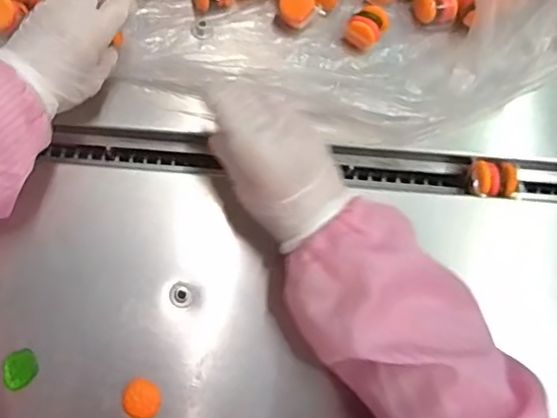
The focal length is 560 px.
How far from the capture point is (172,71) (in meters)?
0.455

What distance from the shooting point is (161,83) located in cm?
44.8

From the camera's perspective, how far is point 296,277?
376 mm

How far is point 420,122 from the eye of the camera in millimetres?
479

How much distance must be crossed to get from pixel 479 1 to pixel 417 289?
262 mm

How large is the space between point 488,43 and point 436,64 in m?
0.044

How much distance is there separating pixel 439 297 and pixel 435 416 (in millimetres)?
73

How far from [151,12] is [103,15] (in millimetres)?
88

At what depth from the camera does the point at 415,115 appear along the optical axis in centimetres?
47.7

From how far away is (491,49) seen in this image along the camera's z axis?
0.511 meters

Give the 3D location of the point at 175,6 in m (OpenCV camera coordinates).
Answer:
(-0.094, -0.184, 0.480)

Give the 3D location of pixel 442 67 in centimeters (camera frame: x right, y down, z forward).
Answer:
(14.1, -12.8, 51.2)

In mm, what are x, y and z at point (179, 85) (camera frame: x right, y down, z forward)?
(-84, -105, 452)

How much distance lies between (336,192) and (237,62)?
164 millimetres

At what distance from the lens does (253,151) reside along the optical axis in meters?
0.367

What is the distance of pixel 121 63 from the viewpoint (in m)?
0.437

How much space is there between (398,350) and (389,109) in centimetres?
19.8

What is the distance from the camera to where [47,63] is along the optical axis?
370mm
